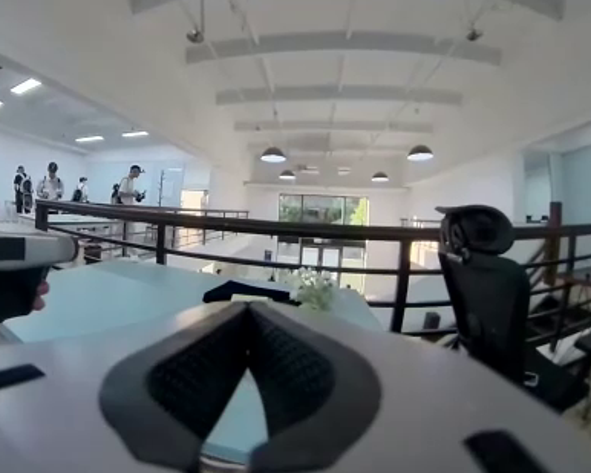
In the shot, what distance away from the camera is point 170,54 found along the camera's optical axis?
8.602 ft

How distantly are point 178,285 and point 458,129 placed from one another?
606.1 centimetres

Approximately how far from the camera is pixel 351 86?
4.319 meters

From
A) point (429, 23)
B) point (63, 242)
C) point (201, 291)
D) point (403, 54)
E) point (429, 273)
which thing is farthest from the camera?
point (403, 54)

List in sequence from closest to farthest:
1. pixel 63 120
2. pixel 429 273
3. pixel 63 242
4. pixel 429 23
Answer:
1. pixel 63 242
2. pixel 429 273
3. pixel 429 23
4. pixel 63 120

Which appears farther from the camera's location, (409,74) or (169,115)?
(409,74)

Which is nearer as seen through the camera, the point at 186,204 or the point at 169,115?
the point at 169,115

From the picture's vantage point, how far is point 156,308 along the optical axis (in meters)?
0.637

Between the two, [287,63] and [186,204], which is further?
[186,204]

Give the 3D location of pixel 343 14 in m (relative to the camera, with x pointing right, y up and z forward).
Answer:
(0.840, 3.041, 2.352)

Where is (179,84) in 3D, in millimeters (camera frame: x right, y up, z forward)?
(-1996, 2636, 3143)

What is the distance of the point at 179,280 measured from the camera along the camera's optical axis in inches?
35.94

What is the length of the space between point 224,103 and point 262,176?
243.6cm

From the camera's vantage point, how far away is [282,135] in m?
6.111

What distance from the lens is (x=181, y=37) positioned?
246.4 cm

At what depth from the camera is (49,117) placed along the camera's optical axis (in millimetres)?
3270

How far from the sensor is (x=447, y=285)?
962mm

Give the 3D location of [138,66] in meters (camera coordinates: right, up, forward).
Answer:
(-2.118, 2.281, 2.135)

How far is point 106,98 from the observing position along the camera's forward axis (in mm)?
1864

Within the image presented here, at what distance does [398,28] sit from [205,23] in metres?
2.983

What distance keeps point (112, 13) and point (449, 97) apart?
634.2 centimetres

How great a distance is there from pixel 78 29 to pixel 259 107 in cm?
420.0

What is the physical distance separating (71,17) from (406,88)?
5.869m
